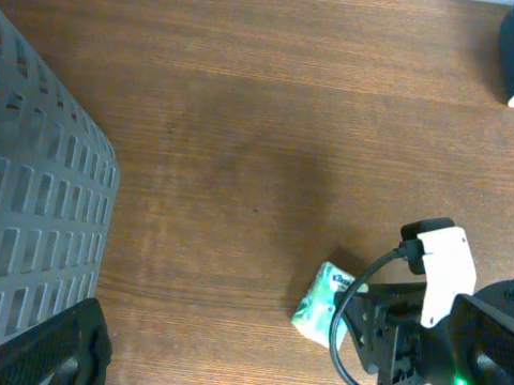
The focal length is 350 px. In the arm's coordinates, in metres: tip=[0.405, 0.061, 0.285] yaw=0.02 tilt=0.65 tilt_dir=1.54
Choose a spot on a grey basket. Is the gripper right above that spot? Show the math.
Grey basket: at (10, 193)
Where the gripper would land: (267, 274)
Gap right in the picture ~ -0.152 m
Gap up in the picture ~ 0.052 m
Picture right, in the arm's axes = (cos(yaw), sin(yaw)) = (cos(0.02), sin(0.02)) = (1.000, 0.020)
Picture up, in the arm's axes = (-sin(yaw), cos(yaw)) = (-0.020, 1.000)
Move = gap right * picture right + gap up * picture up = -0.152 * (1.000, 0.020) + 0.052 * (-0.020, 1.000) = (-0.153, 0.049) m
Goal = tip + move = (0.405, 0.061) + (-0.153, 0.049) = (0.252, 0.110) m
Length of the move = sqrt((-0.153)**2 + 0.049**2) = 0.161 m
Lined up (within 0.02 m)? 0.161 >= 0.02, so no
